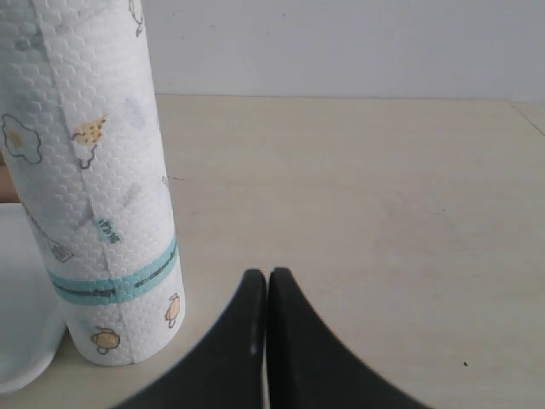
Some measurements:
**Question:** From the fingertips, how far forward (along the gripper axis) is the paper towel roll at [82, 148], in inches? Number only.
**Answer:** 4

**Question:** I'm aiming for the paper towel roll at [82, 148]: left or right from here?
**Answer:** left

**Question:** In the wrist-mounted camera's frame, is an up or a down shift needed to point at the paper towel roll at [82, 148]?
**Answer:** up

